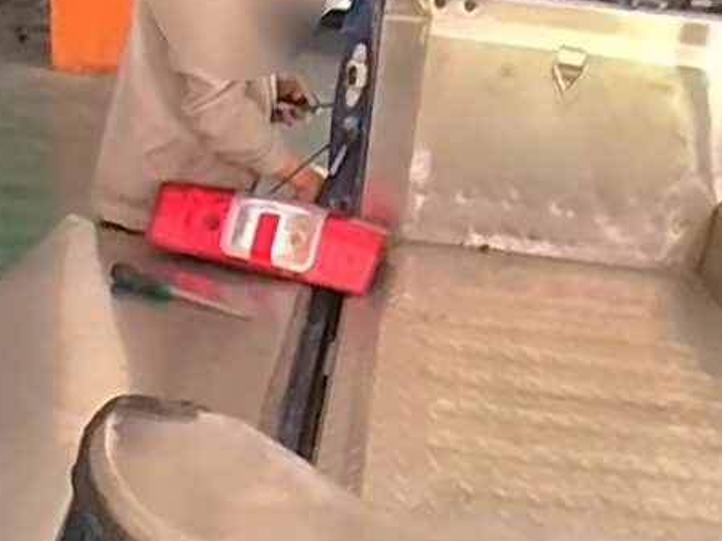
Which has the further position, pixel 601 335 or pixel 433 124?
pixel 433 124

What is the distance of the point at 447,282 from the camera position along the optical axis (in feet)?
5.71

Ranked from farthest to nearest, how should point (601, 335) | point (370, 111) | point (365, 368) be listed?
point (370, 111) → point (601, 335) → point (365, 368)

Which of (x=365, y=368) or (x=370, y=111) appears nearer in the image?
(x=365, y=368)

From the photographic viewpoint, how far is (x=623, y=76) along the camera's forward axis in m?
1.70

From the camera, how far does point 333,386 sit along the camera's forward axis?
1.46m

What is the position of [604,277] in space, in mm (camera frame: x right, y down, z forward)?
(444, 13, 1791)

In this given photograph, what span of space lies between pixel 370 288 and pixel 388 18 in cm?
45.8

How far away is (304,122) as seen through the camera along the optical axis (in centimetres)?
191.0

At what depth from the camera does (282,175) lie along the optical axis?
177.9 cm

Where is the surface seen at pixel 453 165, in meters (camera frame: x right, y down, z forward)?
(0.170, -0.193, 1.805)

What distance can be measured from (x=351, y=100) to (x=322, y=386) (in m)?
0.53

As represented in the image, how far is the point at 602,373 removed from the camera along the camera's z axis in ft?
4.82

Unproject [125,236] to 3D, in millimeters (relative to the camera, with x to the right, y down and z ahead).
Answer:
(-432, -63, 1784)

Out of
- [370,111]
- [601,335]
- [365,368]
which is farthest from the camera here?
[370,111]

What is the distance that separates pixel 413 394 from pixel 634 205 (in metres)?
0.68

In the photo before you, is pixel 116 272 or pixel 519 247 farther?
pixel 519 247

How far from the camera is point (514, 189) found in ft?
5.96

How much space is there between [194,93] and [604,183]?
748 mm

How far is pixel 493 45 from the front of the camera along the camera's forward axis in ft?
5.57

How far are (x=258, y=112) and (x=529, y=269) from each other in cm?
55.9

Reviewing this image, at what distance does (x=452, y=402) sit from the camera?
134.3 cm

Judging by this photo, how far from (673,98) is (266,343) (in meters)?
0.82
